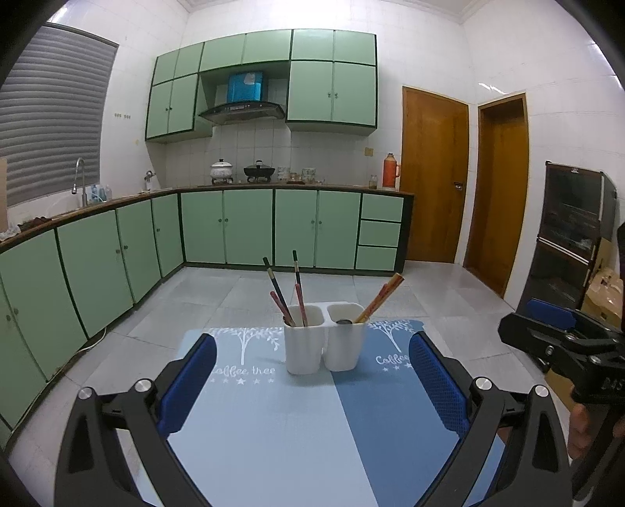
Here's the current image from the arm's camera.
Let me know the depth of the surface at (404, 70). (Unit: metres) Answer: 1.857 metres
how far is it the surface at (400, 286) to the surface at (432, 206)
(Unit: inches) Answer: 45.2 inches
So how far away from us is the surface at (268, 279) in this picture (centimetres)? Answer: 203.2 centimetres
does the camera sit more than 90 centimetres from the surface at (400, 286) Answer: Yes
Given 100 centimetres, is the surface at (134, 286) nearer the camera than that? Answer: No
